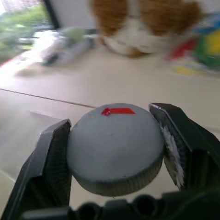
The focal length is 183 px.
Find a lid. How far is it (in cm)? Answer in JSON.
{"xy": [115, 147], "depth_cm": 7.8}
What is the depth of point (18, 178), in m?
0.064
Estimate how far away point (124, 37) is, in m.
0.356
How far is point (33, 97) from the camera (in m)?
0.384
